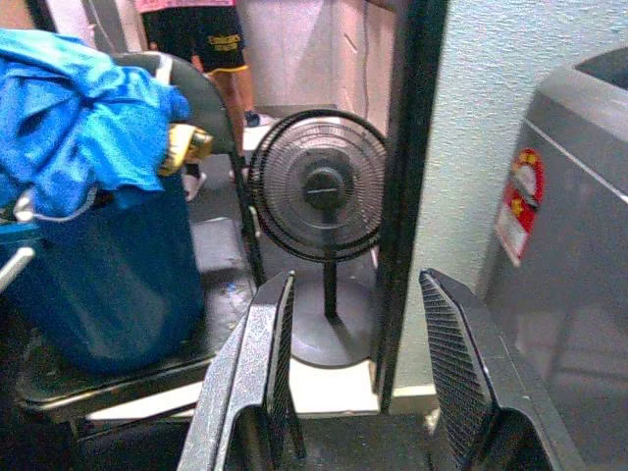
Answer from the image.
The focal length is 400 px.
### closer to camera: pixel x=545, y=141 or pixel x=502, y=114?
Pixel x=545, y=141

### Is pixel x=343, y=250 more in the foreground than pixel x=170, y=238? (Y/N)
N

### distance from pixel x=407, y=433 to pixel x=343, y=250? Measure in centimetres. No need to be exact.
41 centimetres

### Estimate how far from the lens pixel x=386, y=242 is. Measure in centimetres. No need to be exact.
72 centimetres

### i need the depth for pixel x=403, y=444
Measure in centimetres. No need to be exact.
82 centimetres

### What's the distance from my viewpoint to pixel x=407, y=433? Measure in centimetres. No need to be exact.
84 centimetres

### Find the real distance, not the image one, between pixel x=545, y=141 and pixel x=170, y=238. Measure in centimetres. No need to be exact.
44 centimetres

